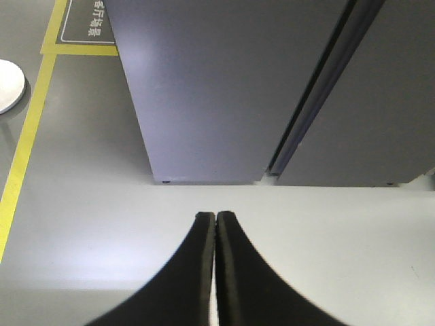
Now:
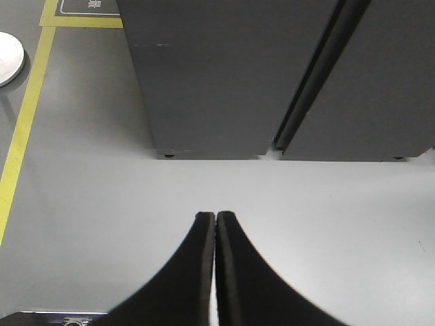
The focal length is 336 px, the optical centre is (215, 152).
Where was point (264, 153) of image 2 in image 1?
[259, 179]
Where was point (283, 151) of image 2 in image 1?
[277, 177]
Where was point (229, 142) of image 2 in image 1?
[224, 169]
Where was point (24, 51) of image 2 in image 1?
[25, 78]
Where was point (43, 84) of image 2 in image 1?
[43, 111]
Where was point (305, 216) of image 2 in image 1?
[300, 242]
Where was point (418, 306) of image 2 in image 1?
out of view
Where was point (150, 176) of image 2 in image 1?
[147, 202]
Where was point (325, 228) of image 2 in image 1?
[319, 254]
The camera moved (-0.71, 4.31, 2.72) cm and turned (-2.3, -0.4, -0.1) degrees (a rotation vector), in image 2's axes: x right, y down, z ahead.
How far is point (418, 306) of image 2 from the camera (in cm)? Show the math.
Same point in image 1: out of view, so can't triangulate
Depth by eye ≈ 100.4 cm
